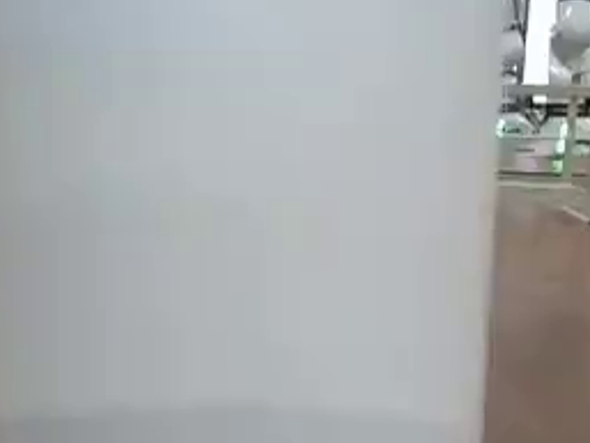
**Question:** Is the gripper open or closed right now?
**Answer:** Can't tell; it isn't in view

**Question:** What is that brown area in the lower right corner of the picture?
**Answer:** Probably the floor

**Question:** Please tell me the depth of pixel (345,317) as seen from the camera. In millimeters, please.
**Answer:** It's roughly 83 millimetres from the lens.

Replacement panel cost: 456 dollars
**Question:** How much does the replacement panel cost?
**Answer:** The replacement panel costs 456 dollars.

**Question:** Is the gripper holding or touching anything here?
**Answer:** I can't tell, because no gripper is visible in the photo.

